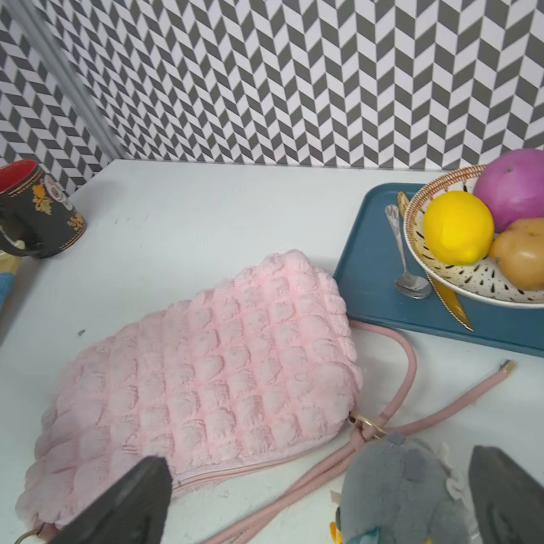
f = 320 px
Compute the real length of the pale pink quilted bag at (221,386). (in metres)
0.277 m
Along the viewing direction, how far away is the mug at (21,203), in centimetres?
46.3 cm
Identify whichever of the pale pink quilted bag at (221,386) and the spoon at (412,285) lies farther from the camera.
the spoon
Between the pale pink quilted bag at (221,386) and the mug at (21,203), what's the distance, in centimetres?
42.9 cm
